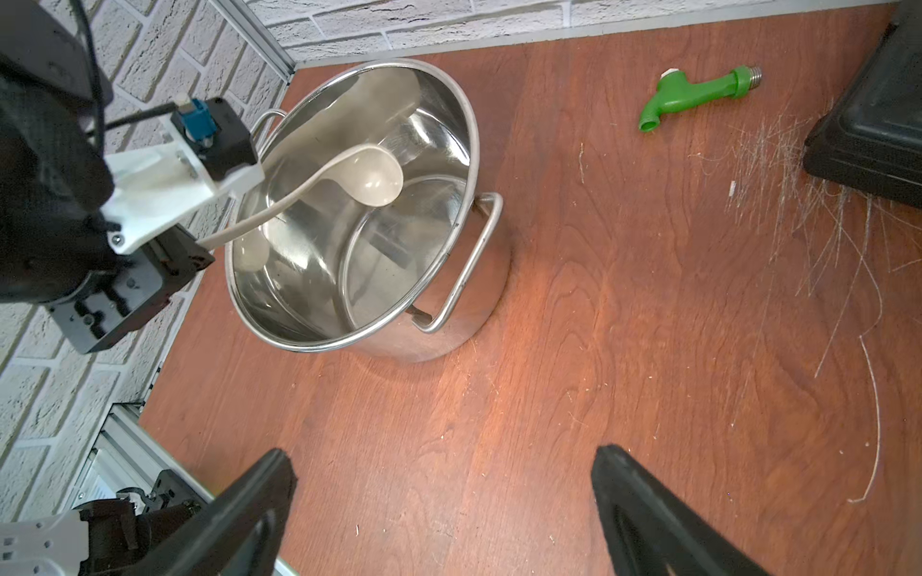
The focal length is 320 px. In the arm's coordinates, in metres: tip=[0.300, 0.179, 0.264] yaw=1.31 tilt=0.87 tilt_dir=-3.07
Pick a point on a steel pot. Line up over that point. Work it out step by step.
Steel pot: at (341, 303)
Going straight down, the gripper lands at: (541, 427)
Offset right in the picture ~ -0.250 m
Offset up in the picture ~ 0.141 m
Picture right, in the arm's axes = (cos(yaw), sin(yaw)) = (cos(1.31), sin(1.31)) = (0.258, 0.966)
Picture up, in the arm's axes = (-sin(yaw), cos(yaw)) = (-0.966, 0.258)
Move = offset right * picture right + offset up * picture up = -0.250 * (0.258, 0.966) + 0.141 * (-0.966, 0.258) = (-0.201, -0.205) m
Goal = tip + move = (0.300, 0.179) + (-0.201, -0.205) = (0.099, -0.026) m
Distance to move = sqrt((-0.201)**2 + (-0.205)**2) = 0.287 m
Lined up already (within 0.02 m)? 0.287 >= 0.02, so no
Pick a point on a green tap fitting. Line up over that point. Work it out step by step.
Green tap fitting: at (680, 94)
Going straight down, the gripper lands at: (541, 427)
Offset right in the picture ~ 0.176 m
Offset up in the picture ~ 0.314 m
Picture right, in the arm's axes = (cos(yaw), sin(yaw)) = (cos(1.31), sin(1.31)) = (0.258, 0.966)
Picture up, in the arm's axes = (-sin(yaw), cos(yaw)) = (-0.966, 0.258)
Move = offset right * picture right + offset up * picture up = 0.176 * (0.258, 0.966) + 0.314 * (-0.966, 0.258) = (-0.258, 0.251) m
Goal = tip + move = (0.300, 0.179) + (-0.258, 0.251) = (0.042, 0.430) m
Distance to move = sqrt((-0.258)**2 + 0.251**2) = 0.360 m
Lined up already (within 0.02 m)? 0.360 >= 0.02, so no
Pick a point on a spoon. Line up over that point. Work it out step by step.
Spoon: at (366, 171)
Going straight down, the gripper lands at: (541, 427)
Offset right in the picture ~ -0.154 m
Offset up in the picture ~ 0.247 m
Picture right, in the arm's axes = (cos(yaw), sin(yaw)) = (cos(1.31), sin(1.31)) = (0.258, 0.966)
Picture up, in the arm's axes = (-sin(yaw), cos(yaw)) = (-0.966, 0.258)
Move = offset right * picture right + offset up * picture up = -0.154 * (0.258, 0.966) + 0.247 * (-0.966, 0.258) = (-0.278, -0.085) m
Goal = tip + move = (0.300, 0.179) + (-0.278, -0.085) = (0.022, 0.094) m
Distance to move = sqrt((-0.278)**2 + (-0.085)**2) = 0.291 m
Lined up already (within 0.02 m)? 0.291 >= 0.02, so no
